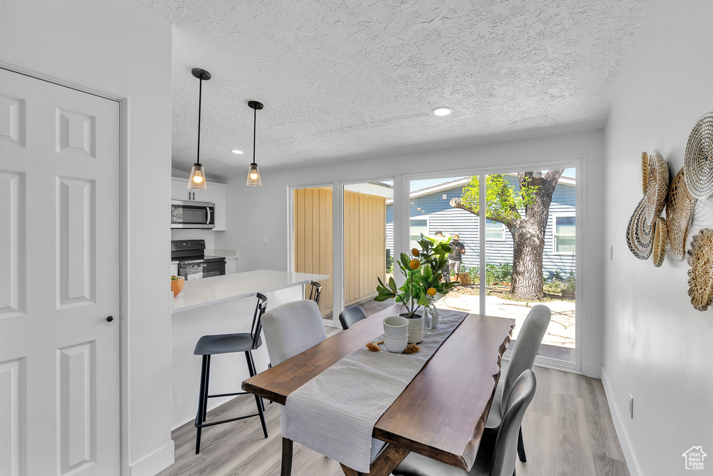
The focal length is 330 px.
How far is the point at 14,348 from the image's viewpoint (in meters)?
1.30

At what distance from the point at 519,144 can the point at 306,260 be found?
3.14 m

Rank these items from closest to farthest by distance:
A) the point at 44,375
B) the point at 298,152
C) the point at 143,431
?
the point at 44,375 < the point at 143,431 < the point at 298,152

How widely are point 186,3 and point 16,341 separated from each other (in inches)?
64.4

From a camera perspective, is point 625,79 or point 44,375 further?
point 625,79

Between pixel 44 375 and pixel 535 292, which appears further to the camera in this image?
pixel 535 292

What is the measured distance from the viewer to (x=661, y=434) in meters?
1.28

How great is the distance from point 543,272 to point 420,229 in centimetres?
138

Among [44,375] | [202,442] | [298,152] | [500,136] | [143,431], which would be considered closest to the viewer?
[44,375]

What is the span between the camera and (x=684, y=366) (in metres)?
1.07

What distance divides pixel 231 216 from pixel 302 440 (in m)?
4.98

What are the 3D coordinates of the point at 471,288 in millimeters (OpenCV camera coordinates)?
(1297, 564, 3678)

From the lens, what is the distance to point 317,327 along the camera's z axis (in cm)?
185

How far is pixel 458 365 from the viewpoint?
1.44 meters

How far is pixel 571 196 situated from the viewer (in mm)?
3209

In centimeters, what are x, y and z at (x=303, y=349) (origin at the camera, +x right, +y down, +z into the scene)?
(-28, 58, 170)

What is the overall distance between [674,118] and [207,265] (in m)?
5.26

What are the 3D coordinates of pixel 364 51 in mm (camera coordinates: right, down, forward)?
(45, -1057, 1852)

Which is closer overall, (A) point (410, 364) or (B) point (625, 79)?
(A) point (410, 364)

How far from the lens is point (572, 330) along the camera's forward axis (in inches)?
127

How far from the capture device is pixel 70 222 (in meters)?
1.46

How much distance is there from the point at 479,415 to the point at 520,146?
10.1 feet

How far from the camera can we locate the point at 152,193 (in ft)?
5.59
